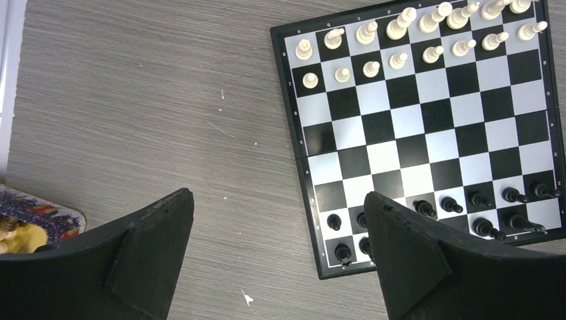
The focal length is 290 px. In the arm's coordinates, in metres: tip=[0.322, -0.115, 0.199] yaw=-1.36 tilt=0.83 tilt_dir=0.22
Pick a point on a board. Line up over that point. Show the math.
Board: pixel (431, 131)
Where the gripper would land: (282, 169)
Error right in the picture: about 0.158 m
Error up in the picture: about 0.043 m
Picture right, in the arm's axes = (cos(yaw), sin(yaw)) = (cos(-1.36), sin(-1.36)) = (0.209, -0.978)
Picture up, in the arm's axes = (-sin(yaw), cos(yaw)) = (0.978, 0.209)
Move = error right * picture right + error up * picture up = 0.158 * (0.209, -0.978) + 0.043 * (0.978, 0.209) = (0.075, -0.146) m
Goal = tip + move = (0.322, -0.115) + (0.075, -0.146) = (0.397, -0.261) m
Length of the move = sqrt(0.075^2 + (-0.146)^2) = 0.164 m
Already lined up (within 0.02 m)? 0.164 >= 0.02, so no
